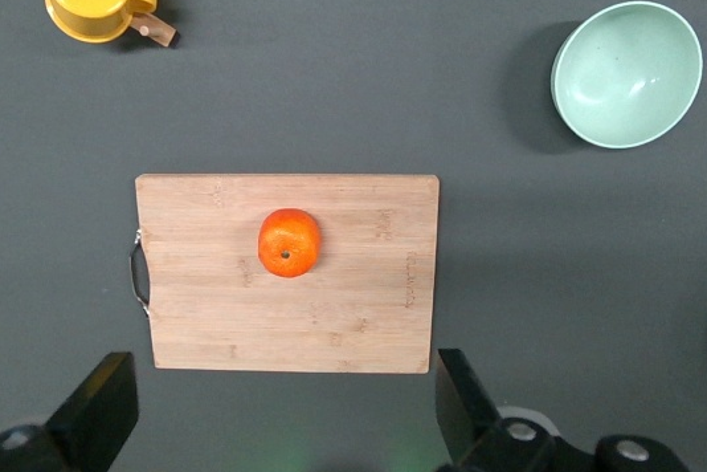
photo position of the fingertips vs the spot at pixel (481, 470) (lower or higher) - Higher
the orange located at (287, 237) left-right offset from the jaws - Left by 2.3 centimetres
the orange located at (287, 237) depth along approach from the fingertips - 35.2 centimetres
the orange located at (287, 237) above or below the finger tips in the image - Above
